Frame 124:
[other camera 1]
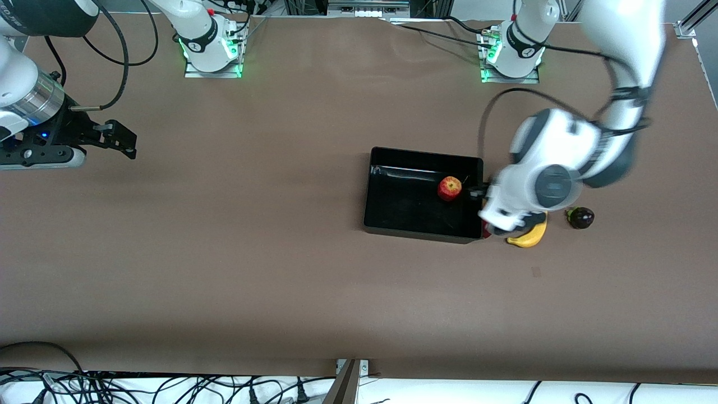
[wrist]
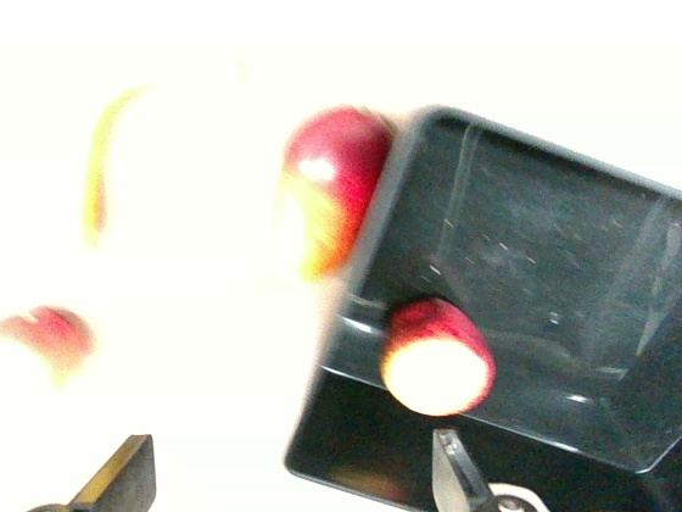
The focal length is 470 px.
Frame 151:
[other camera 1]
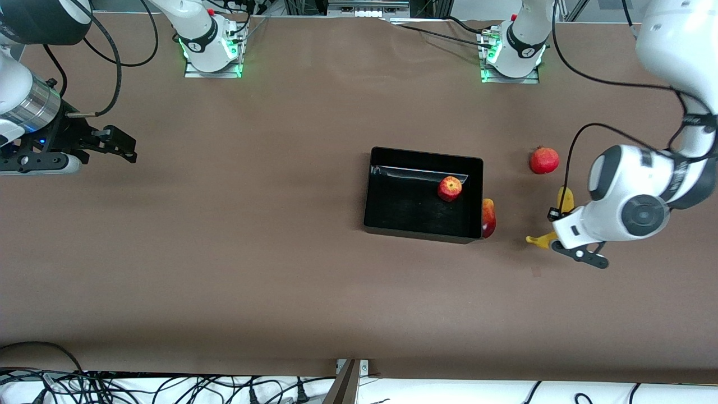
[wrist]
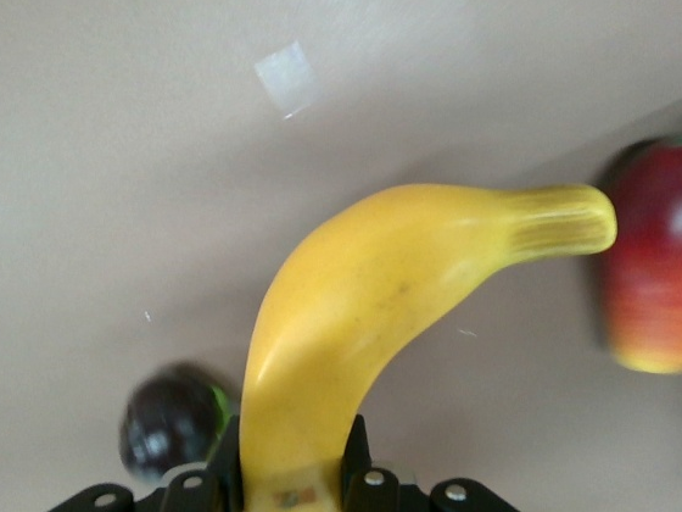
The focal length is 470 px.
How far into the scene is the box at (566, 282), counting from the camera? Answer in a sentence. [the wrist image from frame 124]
The camera sees the box at (566, 282) at a depth of 33.5 cm.

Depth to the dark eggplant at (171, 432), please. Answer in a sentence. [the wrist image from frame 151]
The distance from the camera to the dark eggplant at (171, 432) comes out to 25.5 cm.

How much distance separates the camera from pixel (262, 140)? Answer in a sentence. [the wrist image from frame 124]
The depth of pixel (262, 140) is 30.8 cm.

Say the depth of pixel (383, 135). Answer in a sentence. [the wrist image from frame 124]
Pixel (383, 135) appears at a camera distance of 26.8 cm.

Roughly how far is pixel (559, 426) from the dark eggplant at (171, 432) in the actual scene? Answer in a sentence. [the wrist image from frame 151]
Going straight from pixel (559, 426) to the dark eggplant at (171, 432) covers 24.3 cm.

